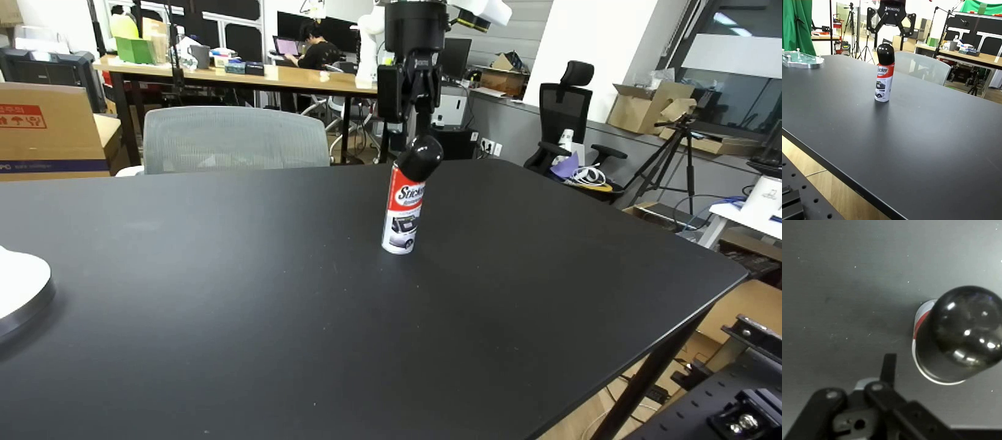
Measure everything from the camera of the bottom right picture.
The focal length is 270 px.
depth to point column 932, row 408 (centimeters): 35.4
straight-line distance point column 822, row 292 to point column 937, row 271 (centimeters): 14.3
depth at point column 999, row 279 (centimeters): 31.4
point column 932, row 408 ↔ point column 999, row 279 distance (centimeters): 18.5
point column 956, row 254 depth estimate (centimeters): 31.3
